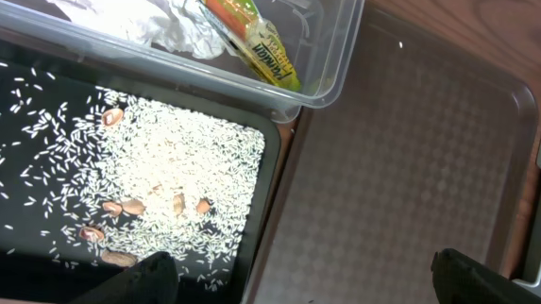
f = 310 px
Q: fingertips—the black tray @ x=39, y=281 distance?
A: 143 mm
B: 284 mm
C: 565 mm
A: B: 284 mm
